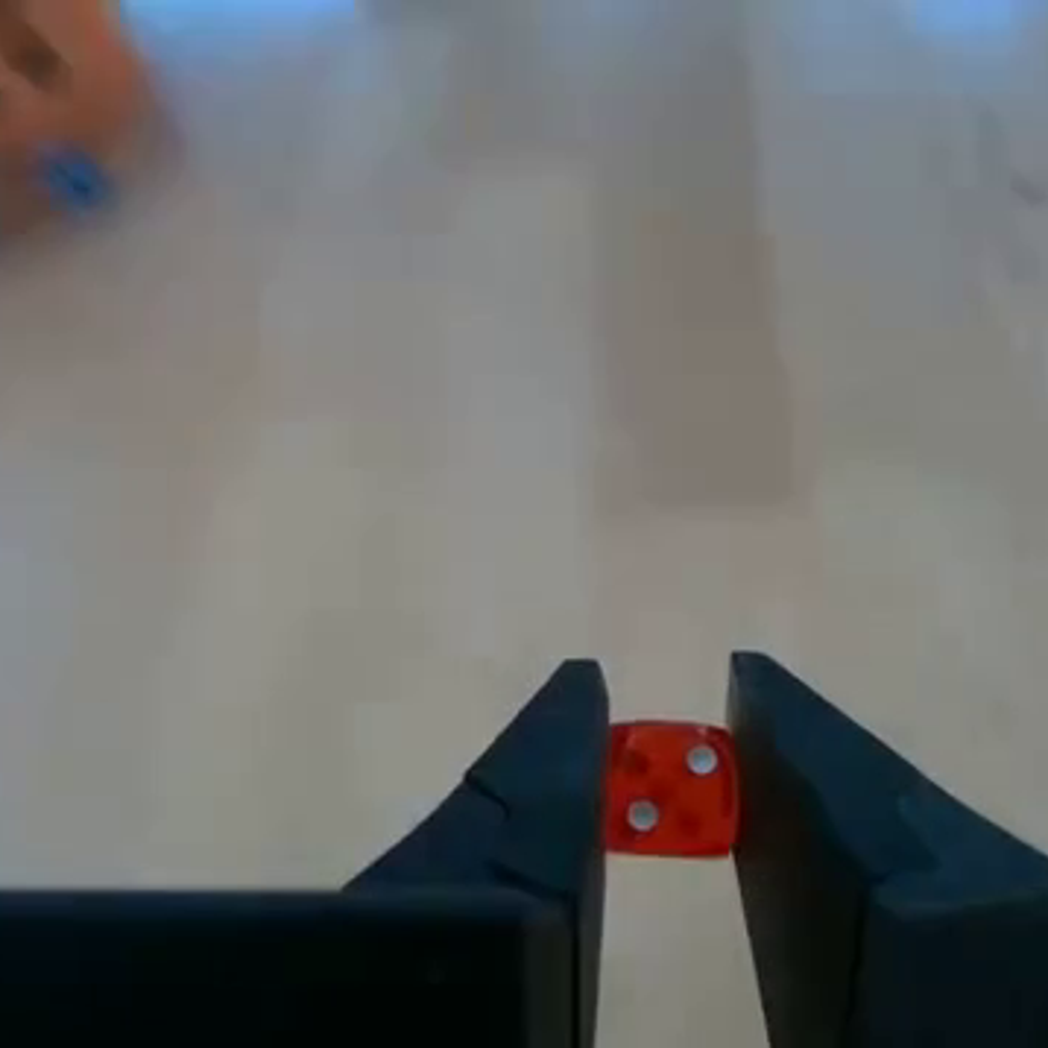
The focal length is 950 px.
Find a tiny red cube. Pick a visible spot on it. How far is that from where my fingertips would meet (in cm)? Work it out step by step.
Where the fingertips would meet: pixel (638, 701), depth ≈ 11.0 cm
Tiny red cube: pixel (671, 791), depth ≈ 9.2 cm
Forward = object depth - fingertip depth = 9.2 - 11.0 = -1.8 cm
Right of the fingertips ≈ 0.2 cm
Down from the fingertips ≈ 0.6 cm
Distance = √(forward² + right² + down²) = √((-1.8)² + 0.2² + 0.6²) = 1.9 cm
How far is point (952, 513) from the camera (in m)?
0.226
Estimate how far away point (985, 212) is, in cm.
28.0
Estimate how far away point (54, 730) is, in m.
0.221
